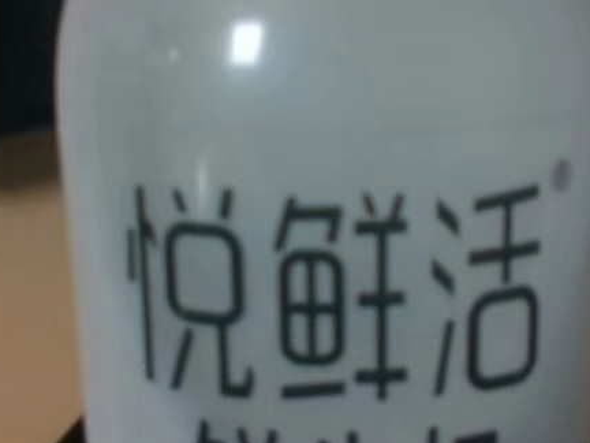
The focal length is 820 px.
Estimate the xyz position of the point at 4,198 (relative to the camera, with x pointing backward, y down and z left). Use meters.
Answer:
(-0.286, -0.008, 0.101)

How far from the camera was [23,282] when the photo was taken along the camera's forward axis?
28.3cm

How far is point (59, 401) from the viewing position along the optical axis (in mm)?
280

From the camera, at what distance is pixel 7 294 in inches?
11.14

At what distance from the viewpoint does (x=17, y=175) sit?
0.287 meters

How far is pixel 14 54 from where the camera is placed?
0.253m

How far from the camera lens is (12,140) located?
0.287 metres

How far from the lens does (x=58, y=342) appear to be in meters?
0.282

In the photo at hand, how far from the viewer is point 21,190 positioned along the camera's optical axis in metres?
0.286

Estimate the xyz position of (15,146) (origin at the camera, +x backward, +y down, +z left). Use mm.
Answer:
(-287, -26, 98)

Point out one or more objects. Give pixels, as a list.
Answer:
- bottle (328, 182)
